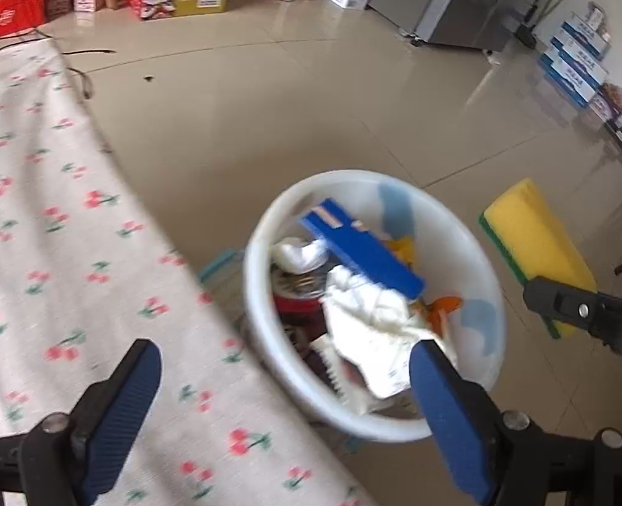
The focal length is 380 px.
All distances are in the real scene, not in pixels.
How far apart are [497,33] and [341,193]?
1856mm

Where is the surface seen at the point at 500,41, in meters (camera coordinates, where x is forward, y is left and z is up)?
(1.576, -1.017, 1.094)

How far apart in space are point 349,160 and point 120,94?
0.502 meters

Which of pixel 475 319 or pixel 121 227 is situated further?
pixel 475 319

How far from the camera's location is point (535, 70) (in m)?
1.997

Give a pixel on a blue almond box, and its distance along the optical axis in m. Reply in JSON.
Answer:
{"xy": [364, 248], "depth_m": 0.179}

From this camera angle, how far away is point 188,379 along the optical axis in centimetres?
15.7

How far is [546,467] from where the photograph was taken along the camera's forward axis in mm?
56

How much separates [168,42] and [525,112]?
142.6 cm

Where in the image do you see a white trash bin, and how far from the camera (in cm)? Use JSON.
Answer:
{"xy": [487, 291], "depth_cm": 26.2}

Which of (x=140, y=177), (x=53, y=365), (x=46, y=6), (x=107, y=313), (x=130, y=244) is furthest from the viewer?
(x=46, y=6)

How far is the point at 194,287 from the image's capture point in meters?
0.183

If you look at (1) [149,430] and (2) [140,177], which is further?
(2) [140,177]

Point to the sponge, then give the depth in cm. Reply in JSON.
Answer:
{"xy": [539, 245], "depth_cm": 16.9}

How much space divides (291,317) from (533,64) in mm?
2812

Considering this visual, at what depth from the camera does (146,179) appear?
57.7cm

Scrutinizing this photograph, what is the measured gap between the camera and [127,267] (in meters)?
0.174

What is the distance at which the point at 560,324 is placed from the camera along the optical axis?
0.168 meters

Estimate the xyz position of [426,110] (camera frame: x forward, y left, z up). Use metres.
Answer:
(1.013, -0.343, 0.411)

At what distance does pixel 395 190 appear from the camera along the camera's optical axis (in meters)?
0.282
